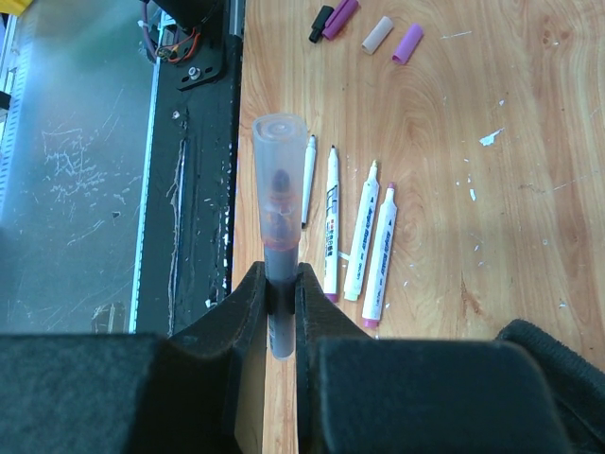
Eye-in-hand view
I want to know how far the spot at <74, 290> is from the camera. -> About 17.9 inches.
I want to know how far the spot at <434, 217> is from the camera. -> About 10.6 inches.
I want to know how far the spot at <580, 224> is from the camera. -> About 8.9 inches.
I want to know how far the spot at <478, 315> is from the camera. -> About 9.6 inches.
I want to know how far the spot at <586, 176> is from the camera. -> About 9.1 inches.
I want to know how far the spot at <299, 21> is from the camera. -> About 14.6 inches.
